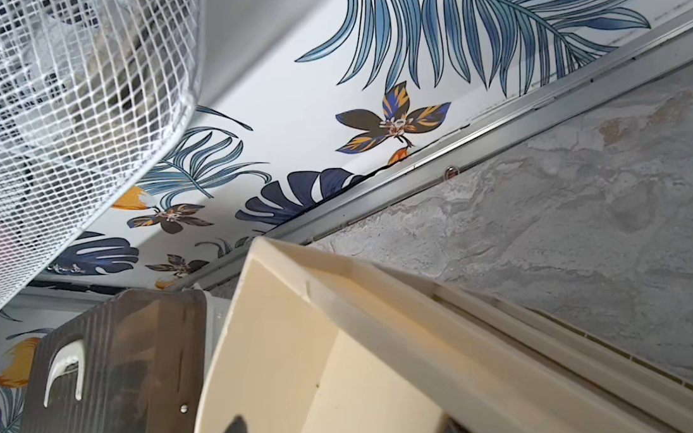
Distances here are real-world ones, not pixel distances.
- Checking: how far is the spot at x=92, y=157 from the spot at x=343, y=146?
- About 12.3 in
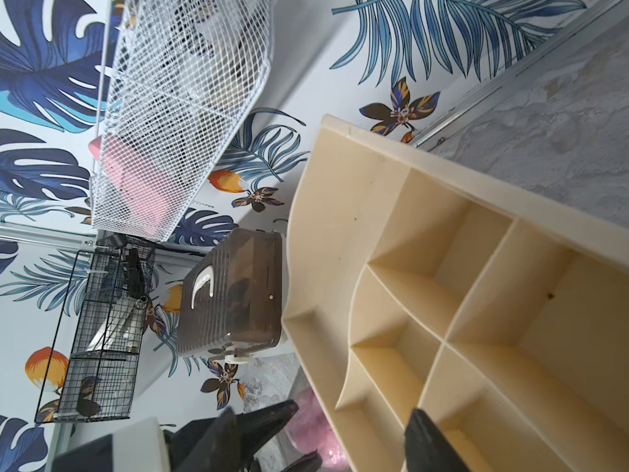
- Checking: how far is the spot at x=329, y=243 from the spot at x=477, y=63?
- About 14.5 in
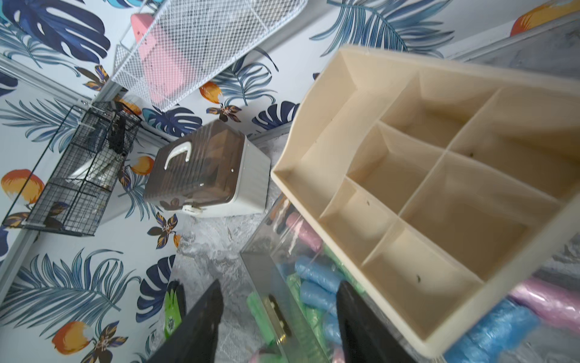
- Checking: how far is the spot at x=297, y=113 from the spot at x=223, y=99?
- About 18.8 in
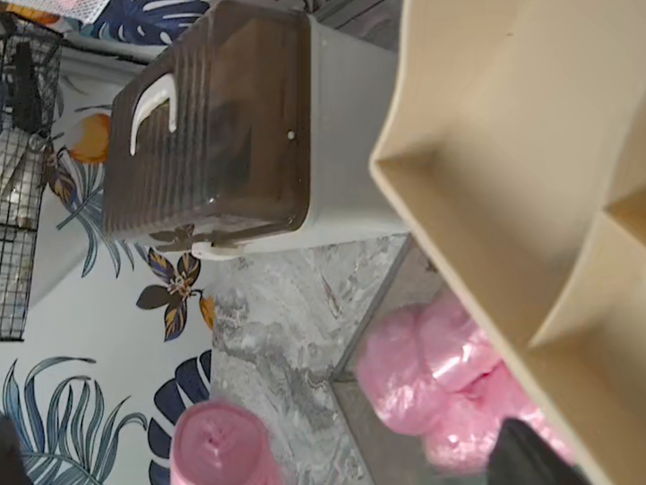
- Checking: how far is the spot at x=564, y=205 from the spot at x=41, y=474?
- About 31.8 in
